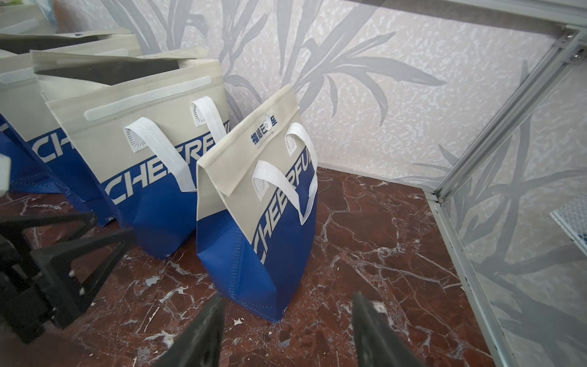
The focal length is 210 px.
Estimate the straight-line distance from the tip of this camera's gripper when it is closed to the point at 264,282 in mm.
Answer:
158

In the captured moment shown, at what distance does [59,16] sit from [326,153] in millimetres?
733

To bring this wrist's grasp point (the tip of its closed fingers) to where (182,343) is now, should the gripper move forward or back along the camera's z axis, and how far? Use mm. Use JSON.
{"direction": "back", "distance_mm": 29}

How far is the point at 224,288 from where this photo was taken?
11.15 inches

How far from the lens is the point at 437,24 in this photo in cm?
39.7

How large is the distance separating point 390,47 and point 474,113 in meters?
0.26

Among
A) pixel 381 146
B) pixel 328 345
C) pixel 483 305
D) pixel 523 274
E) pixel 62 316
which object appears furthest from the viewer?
pixel 381 146

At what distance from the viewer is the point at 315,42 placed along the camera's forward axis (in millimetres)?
448

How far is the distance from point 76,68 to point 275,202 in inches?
9.84

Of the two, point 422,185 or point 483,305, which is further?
point 422,185

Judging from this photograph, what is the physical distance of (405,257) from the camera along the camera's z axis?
0.43 meters

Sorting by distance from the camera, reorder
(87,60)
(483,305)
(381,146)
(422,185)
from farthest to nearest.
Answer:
(422,185) → (381,146) → (483,305) → (87,60)

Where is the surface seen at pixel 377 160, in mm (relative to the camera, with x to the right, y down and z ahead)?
(268, -67, 606)

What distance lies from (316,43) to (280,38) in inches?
3.15

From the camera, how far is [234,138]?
0.18 m

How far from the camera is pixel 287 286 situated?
0.938ft

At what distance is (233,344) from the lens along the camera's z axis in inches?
11.82

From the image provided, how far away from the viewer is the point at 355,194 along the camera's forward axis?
540 mm

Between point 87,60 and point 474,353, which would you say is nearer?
point 87,60

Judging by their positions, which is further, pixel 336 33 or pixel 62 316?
pixel 336 33

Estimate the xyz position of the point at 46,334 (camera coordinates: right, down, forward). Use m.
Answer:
(-0.330, 0.192, 0.282)

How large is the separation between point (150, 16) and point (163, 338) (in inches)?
23.59

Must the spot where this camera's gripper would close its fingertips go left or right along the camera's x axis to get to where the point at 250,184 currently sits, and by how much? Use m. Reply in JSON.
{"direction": "left", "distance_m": 0.036}

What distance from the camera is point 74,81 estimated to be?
0.721ft

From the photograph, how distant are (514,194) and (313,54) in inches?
20.18

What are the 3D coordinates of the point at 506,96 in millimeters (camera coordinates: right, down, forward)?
(483, -181, 452)

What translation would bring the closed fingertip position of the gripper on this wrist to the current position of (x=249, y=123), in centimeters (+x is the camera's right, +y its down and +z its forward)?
(-3.7, -10.7, 10.8)
